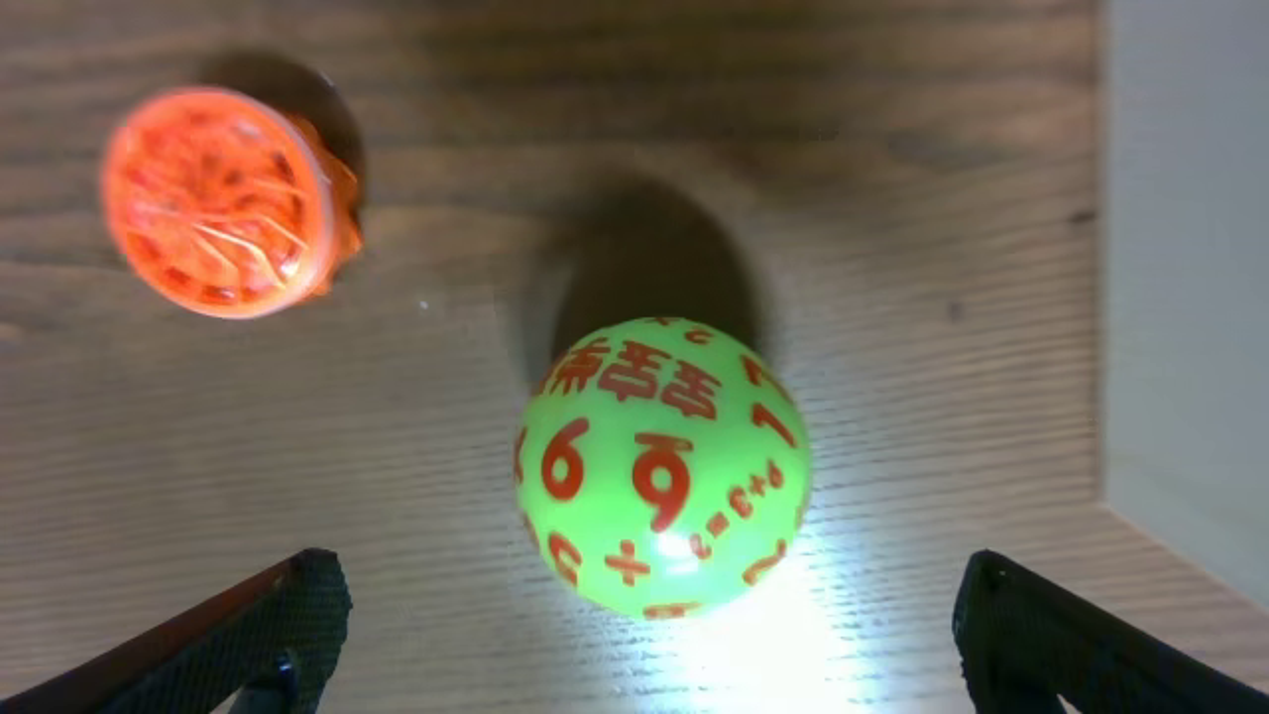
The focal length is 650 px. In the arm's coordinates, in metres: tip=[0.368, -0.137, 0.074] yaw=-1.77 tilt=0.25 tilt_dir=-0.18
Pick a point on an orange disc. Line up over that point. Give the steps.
Orange disc: at (227, 187)
Going straight down, the gripper lands at: (635, 522)
Error right in the picture ≈ -0.095 m
Error up in the picture ≈ 0.059 m
Picture right, in the arm's axes = (cos(yaw), sin(yaw)) = (cos(-1.77), sin(-1.77)) = (-0.198, -0.980)
Picture up, in the arm's axes = (-sin(yaw), cos(yaw)) = (0.980, -0.198)
Move = error right · picture right + error up · picture up = -0.095 · (-0.198, -0.980) + 0.059 · (0.980, -0.198) = (0.077, 0.081) m
Goal = tip + move = (0.368, -0.137) + (0.077, 0.081) = (0.445, -0.056) m
Distance to move = √(0.077² + 0.081²) = 0.112 m
Already lined up (within 0.02 m)? 0.112 ≥ 0.02, so no
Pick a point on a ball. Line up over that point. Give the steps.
Ball: at (663, 449)
Going straight down, the gripper lands at: (635, 522)
Error right in the picture ≈ 0.004 m
Error up in the picture ≈ 0.013 m
Picture right, in the arm's axes = (cos(yaw), sin(yaw)) = (cos(-1.77), sin(-1.77)) = (-0.198, -0.980)
Picture up, in the arm's axes = (-sin(yaw), cos(yaw)) = (0.980, -0.198)
Move = error right · picture right + error up · picture up = 0.004 · (-0.198, -0.980) + 0.013 · (0.980, -0.198) = (0.012, -0.006) m
Goal = tip + move = (0.368, -0.137) + (0.012, -0.006) = (0.380, -0.143) m
Distance to move = √(0.012² + (-0.006)²) = 0.013 m
Already lined up (within 0.02 m)? 0.013 < 0.02, so yes
